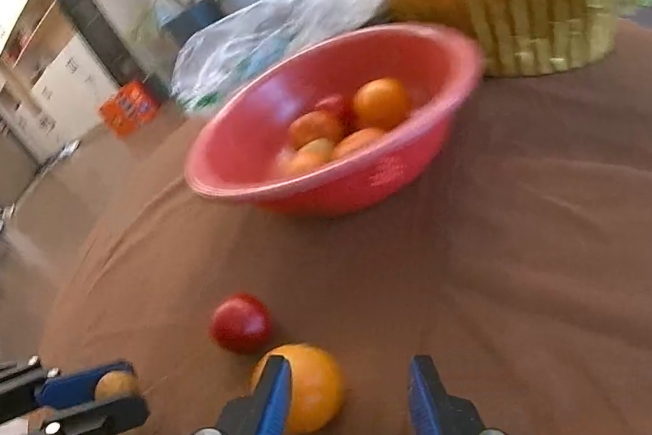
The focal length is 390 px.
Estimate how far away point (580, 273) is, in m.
0.150
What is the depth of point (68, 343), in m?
0.281
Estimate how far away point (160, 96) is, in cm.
256.8
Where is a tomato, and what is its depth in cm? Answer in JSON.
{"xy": [242, 326], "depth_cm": 18.0}
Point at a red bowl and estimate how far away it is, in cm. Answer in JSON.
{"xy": [235, 157], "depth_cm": 26.1}
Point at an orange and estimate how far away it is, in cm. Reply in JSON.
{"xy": [383, 105], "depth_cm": 24.3}
